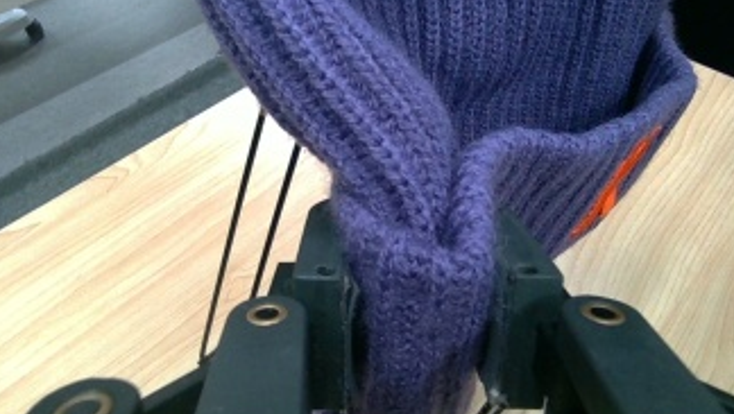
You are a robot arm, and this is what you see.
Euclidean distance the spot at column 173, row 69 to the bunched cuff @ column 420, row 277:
1554 mm
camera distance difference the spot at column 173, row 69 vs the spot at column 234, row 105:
964 mm
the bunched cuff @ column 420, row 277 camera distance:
71 mm
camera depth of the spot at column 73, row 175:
1198 mm
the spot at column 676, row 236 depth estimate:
389 mm
